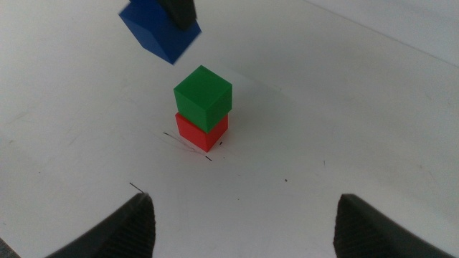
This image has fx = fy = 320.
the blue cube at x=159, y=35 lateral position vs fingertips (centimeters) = left: 6.8
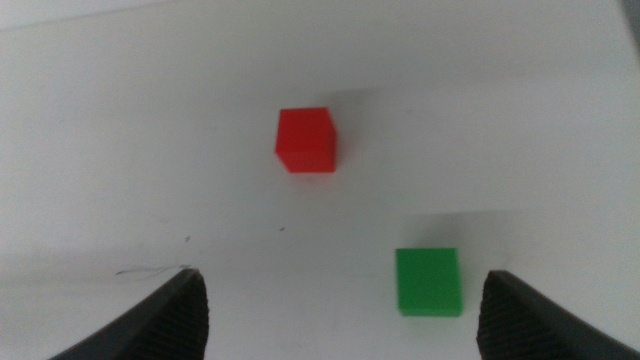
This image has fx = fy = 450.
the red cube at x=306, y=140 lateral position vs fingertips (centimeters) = left: 1.9
